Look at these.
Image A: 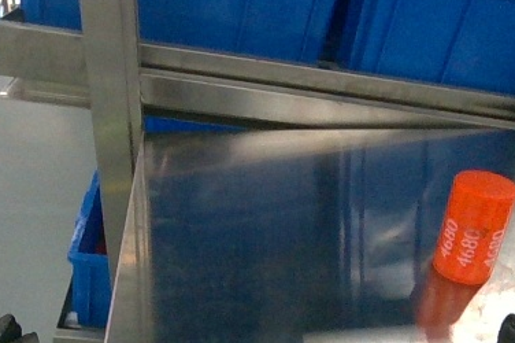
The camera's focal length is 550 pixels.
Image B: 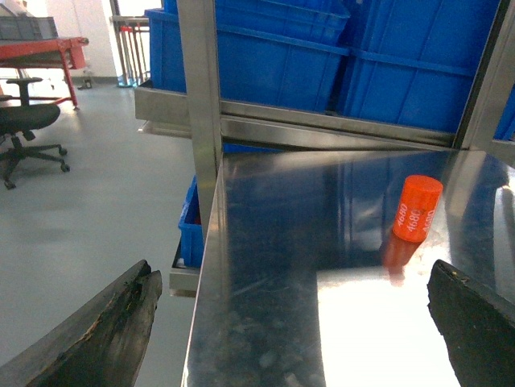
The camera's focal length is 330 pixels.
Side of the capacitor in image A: right.
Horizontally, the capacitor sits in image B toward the right.
